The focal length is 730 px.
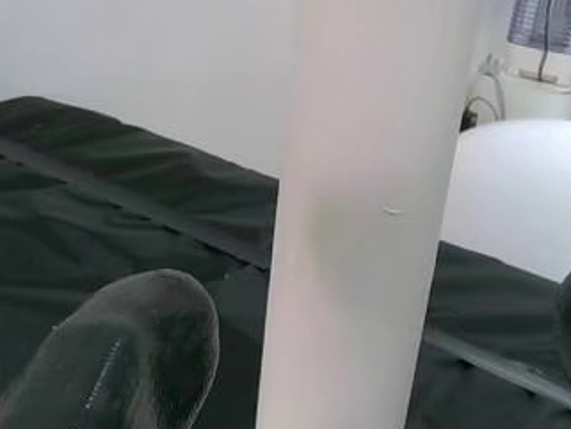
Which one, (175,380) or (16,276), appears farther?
(16,276)

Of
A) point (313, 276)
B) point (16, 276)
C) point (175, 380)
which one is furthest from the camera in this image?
point (16, 276)

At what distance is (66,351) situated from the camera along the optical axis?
0.239 ft

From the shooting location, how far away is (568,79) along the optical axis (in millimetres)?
1322

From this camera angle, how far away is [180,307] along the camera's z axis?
0.09 metres

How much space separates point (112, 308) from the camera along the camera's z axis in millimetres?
83

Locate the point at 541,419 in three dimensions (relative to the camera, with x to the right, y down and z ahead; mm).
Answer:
(105, 84, 289)

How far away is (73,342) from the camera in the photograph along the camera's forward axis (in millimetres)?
74

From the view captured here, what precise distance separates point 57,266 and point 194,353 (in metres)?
0.30

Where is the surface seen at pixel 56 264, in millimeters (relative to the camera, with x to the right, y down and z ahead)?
(-116, 26, 375)

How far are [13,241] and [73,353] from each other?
34.6 centimetres

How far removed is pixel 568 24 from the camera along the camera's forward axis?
1.29 meters

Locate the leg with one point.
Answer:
(374, 180)

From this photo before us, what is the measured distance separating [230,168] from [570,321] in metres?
0.41

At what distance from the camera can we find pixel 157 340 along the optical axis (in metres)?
0.08

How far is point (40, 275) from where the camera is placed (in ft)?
1.20

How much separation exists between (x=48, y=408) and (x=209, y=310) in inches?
1.51

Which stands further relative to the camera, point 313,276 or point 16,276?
point 16,276
